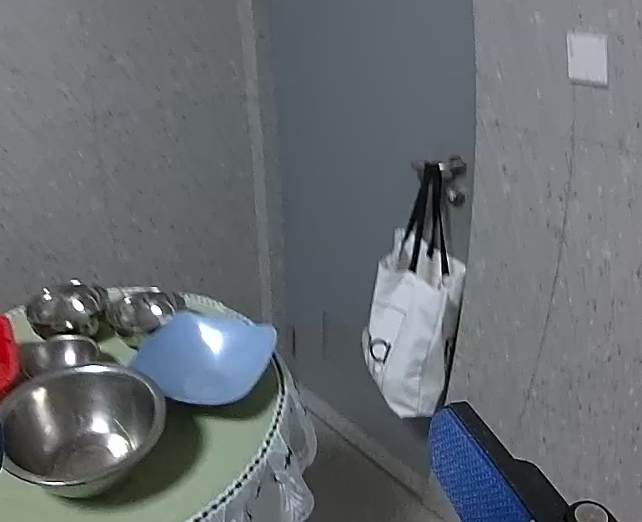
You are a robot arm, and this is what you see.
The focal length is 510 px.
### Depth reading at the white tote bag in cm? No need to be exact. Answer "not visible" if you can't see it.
129

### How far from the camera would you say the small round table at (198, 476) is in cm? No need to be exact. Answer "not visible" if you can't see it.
58

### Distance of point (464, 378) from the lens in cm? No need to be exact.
130

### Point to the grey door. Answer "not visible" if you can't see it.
(356, 42)

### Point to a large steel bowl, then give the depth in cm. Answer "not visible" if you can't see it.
(81, 426), 62 cm

